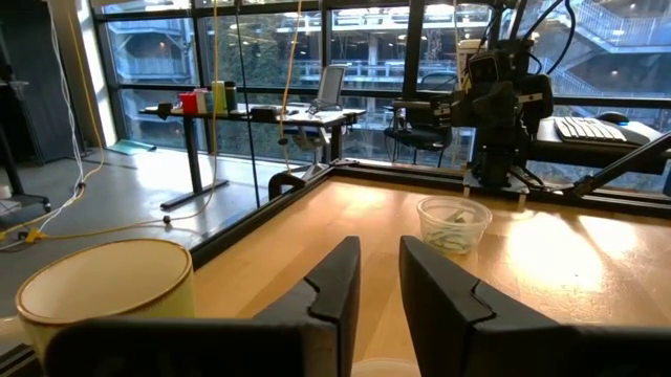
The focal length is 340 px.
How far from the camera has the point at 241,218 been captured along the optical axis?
0.54 metres

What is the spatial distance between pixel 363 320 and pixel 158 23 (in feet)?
14.81

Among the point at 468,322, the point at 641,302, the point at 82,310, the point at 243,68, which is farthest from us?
the point at 243,68

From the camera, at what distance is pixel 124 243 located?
24.9cm

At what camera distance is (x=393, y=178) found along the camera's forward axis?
795 millimetres

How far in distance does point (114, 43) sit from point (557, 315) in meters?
5.19

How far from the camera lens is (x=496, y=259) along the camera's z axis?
47.8 cm

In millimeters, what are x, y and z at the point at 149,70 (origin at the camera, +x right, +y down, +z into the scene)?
(-2298, -1479, 4079)

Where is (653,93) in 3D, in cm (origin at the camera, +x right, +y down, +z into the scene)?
(249.9, -78.5, 266.7)

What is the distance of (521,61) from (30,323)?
2.222 ft

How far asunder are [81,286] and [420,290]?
23.0cm

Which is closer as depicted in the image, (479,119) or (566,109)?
(479,119)

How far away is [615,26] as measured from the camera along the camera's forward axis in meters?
2.61

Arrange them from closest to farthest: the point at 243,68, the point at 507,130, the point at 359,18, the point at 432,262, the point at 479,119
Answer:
the point at 432,262 < the point at 479,119 < the point at 507,130 < the point at 359,18 < the point at 243,68

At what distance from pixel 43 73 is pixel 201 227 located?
2829 millimetres

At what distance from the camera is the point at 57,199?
3.01m

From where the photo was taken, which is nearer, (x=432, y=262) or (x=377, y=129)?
(x=432, y=262)

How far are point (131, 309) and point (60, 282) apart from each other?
71 millimetres

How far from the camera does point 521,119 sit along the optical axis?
542 mm

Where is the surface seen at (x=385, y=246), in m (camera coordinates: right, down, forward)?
(0.069, 0.081, 0.507)

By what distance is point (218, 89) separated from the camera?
2.39m

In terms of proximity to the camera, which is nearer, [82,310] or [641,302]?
[82,310]

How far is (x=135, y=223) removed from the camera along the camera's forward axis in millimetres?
2627
